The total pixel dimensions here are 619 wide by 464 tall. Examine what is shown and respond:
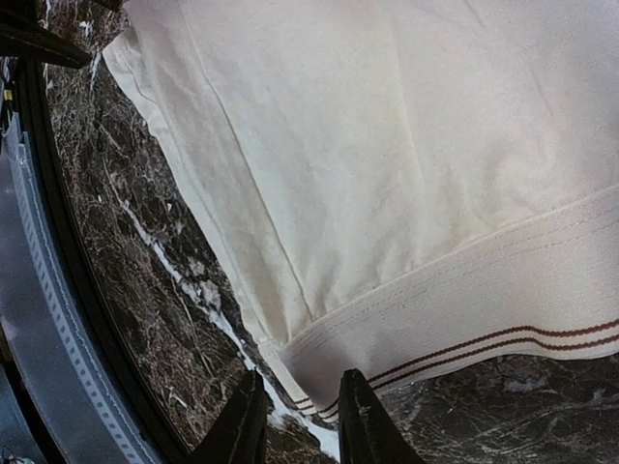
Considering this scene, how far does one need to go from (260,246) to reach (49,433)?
69.0cm

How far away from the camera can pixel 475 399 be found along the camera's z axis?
9.4 centimetres

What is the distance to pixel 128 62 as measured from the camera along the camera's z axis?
14.3cm

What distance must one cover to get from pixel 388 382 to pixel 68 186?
241 mm

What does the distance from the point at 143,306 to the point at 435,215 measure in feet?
0.522

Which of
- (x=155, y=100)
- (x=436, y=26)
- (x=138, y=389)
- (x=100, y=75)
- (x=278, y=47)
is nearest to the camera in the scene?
(x=436, y=26)

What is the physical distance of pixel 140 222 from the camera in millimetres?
160

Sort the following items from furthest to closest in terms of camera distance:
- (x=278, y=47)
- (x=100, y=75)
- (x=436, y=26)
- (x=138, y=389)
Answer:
(x=138, y=389), (x=100, y=75), (x=278, y=47), (x=436, y=26)

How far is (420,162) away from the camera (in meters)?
0.086

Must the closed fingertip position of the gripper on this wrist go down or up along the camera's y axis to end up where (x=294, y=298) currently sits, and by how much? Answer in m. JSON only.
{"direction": "up", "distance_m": 0.030}

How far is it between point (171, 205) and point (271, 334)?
0.251 ft

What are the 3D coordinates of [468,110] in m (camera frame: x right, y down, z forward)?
(0.043, -0.031, 0.073)

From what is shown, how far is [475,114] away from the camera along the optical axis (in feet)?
0.237

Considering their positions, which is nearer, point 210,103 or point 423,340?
point 423,340

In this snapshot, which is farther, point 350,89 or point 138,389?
point 138,389

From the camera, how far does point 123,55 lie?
144 mm

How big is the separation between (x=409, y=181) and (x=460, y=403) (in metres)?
0.080

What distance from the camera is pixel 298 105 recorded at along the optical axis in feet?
0.336

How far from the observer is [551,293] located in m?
0.063

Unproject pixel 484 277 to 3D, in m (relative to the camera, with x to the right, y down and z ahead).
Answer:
(0.049, 0.012, 0.079)

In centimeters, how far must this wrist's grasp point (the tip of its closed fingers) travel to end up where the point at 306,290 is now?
3.5

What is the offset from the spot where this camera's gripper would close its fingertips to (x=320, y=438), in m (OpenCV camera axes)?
(0.009, 0.039, 0.033)

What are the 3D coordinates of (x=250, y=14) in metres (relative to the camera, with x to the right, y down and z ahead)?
(-0.019, -0.083, 0.108)

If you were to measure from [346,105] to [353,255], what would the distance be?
0.045m

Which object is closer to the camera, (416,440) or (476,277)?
(476,277)

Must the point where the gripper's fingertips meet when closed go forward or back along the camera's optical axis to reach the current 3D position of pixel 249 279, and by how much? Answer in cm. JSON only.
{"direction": "forward", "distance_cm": 2.2}

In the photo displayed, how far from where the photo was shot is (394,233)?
0.092 meters
